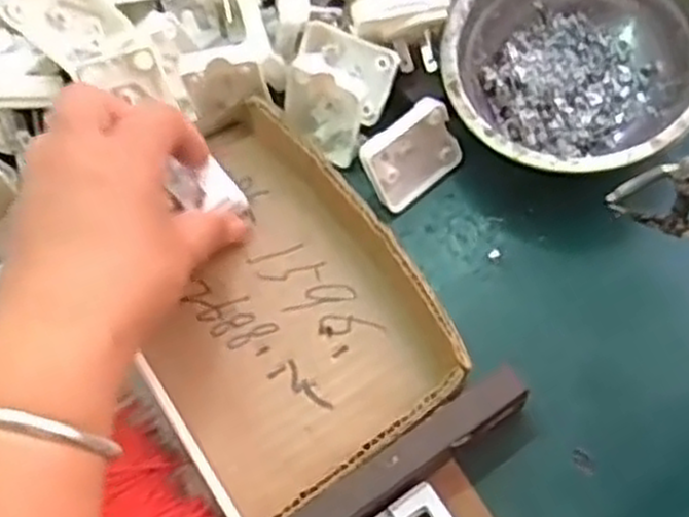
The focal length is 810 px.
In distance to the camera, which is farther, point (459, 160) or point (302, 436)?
point (459, 160)

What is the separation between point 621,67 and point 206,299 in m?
0.237

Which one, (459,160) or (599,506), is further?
(459,160)

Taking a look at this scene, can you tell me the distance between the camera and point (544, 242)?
1.272 feet

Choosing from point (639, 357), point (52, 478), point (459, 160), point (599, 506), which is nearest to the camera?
point (52, 478)

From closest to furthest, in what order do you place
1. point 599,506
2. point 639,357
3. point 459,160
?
point 599,506
point 639,357
point 459,160

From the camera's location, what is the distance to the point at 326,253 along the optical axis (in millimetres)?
387

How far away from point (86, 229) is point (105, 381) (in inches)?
2.27

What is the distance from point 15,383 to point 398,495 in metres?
0.150

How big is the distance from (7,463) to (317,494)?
0.113 m

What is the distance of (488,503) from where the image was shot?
0.338m

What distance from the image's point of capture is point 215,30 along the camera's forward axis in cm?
43.7

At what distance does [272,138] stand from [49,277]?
0.504 ft

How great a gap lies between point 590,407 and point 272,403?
14.3cm

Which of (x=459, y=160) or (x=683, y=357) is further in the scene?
(x=459, y=160)

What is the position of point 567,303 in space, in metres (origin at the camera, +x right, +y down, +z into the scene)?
(0.106, 0.022, 0.376)

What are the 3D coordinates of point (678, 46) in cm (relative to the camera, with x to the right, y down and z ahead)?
(16.1, -10.3, 37.9)

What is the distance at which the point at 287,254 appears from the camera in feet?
1.275

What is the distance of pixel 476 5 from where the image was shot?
40.1 centimetres

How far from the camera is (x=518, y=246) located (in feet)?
1.269

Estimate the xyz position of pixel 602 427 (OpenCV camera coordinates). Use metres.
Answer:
(0.116, 0.076, 0.351)

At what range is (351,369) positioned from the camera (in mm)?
362

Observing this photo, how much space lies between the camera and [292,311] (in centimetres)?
37.6
